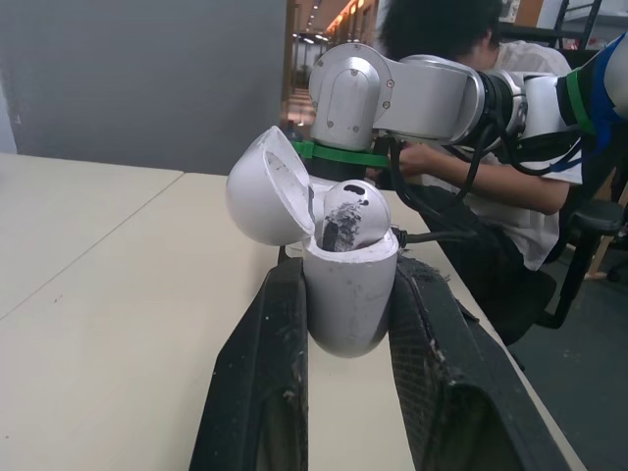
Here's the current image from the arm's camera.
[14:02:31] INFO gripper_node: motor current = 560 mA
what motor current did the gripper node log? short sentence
The gripper node logged a motor current of 560 mA.
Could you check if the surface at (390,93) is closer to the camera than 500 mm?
yes
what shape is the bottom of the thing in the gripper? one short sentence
It's rounded, like the end of an egg.
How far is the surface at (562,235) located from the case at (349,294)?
1077 mm
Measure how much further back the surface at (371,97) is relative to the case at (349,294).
182 mm
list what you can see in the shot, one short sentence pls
There's a gripper holding an open white case, a robot arm with cables, a pale tabletop, a seated person, a chair and a grey wall.
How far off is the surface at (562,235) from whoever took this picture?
959 mm
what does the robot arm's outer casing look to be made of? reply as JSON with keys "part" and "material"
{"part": "robot arm casing", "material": "metal"}
